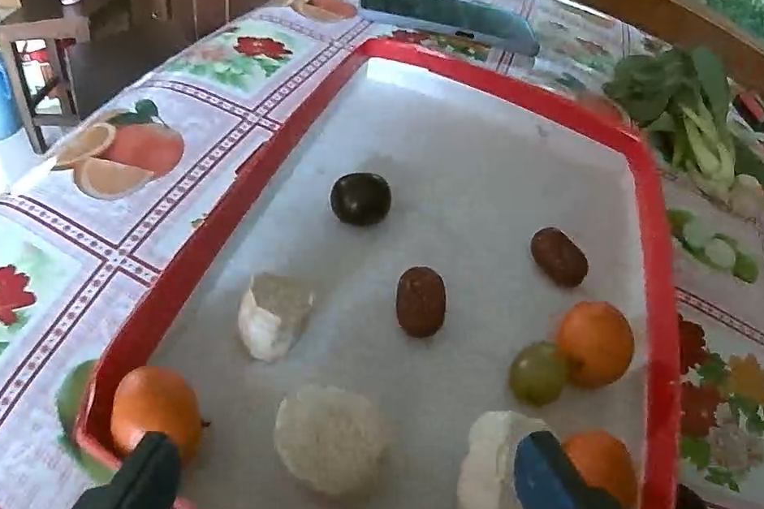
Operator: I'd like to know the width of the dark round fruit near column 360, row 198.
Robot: Approximately 2.8 centimetres.
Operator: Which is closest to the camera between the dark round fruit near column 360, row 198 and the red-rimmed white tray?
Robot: The dark round fruit.
